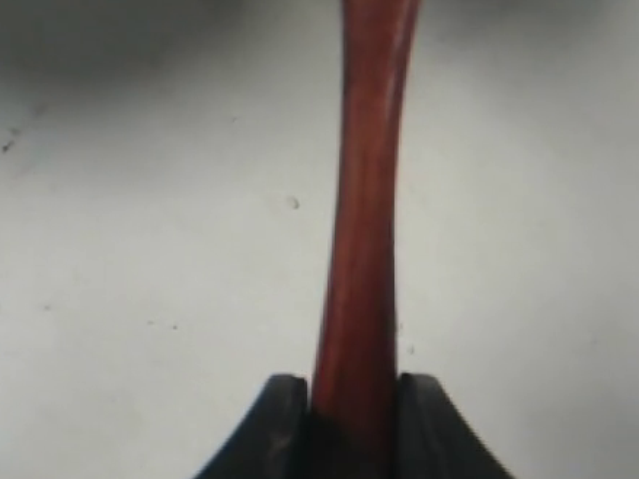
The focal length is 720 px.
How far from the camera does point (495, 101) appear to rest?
20.3 centimetres

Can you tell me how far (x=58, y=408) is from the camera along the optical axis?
24.1 centimetres

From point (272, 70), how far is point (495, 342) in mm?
118

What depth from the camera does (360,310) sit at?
102 millimetres

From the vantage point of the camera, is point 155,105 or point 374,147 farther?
point 155,105

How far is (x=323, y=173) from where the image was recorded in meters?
0.210

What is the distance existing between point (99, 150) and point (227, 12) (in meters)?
0.053

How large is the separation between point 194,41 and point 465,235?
98mm

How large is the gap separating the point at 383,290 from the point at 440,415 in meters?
0.019

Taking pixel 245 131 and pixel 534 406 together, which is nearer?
pixel 245 131

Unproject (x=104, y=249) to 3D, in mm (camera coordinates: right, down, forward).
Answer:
(-63, 3, 216)

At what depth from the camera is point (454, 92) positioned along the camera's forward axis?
0.201 m

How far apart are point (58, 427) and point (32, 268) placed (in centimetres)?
6.0

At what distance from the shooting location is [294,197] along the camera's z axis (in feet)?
0.698

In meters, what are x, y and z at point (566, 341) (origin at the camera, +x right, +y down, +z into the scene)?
(0.085, 0.035, 0.242)

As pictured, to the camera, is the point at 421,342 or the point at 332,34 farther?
the point at 421,342

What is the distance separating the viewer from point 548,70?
19.9cm

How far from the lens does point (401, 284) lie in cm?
22.8

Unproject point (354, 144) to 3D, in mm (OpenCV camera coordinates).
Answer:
(5, -13, 99)

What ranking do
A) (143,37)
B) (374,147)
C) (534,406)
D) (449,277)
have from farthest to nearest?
(534,406) → (449,277) → (143,37) → (374,147)

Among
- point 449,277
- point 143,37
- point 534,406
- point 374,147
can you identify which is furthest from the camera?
point 534,406

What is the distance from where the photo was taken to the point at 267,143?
0.673 feet
